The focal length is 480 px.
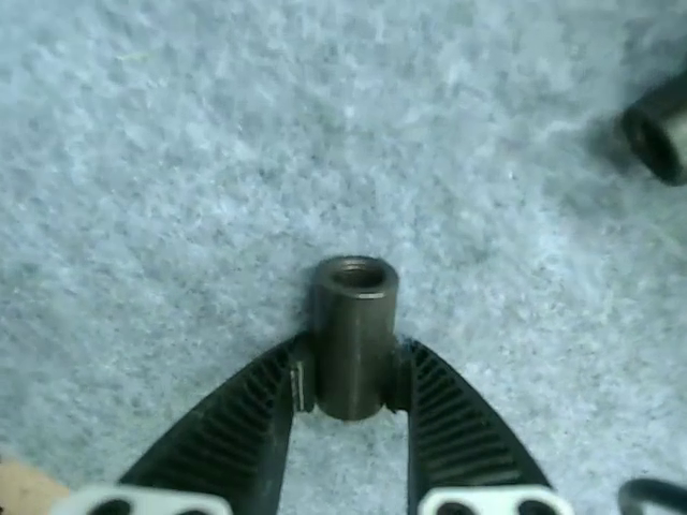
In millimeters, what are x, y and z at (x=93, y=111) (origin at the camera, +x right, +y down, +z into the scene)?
(-52, -29, 96)

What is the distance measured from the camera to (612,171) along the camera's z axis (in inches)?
3.94

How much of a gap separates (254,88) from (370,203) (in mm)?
32

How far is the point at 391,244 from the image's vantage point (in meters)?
0.11

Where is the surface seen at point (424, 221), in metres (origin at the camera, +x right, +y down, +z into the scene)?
(0.015, -0.008, 0.105)

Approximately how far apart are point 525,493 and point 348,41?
0.272 ft

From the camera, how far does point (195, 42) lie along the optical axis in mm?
91

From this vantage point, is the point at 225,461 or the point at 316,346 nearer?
the point at 225,461

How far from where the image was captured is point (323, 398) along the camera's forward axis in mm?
112

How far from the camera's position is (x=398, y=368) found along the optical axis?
0.363 ft

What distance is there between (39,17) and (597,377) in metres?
0.14

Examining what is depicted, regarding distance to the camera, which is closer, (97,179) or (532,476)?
(532,476)

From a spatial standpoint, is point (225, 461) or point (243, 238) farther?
point (243, 238)

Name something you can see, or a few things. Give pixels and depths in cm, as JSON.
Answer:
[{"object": "dark sleeve", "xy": [355, 315], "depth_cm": 9.8}]

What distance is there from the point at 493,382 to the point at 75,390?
108mm

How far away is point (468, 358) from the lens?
121mm

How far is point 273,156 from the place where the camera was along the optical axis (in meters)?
0.10

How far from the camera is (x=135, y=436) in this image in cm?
13.3
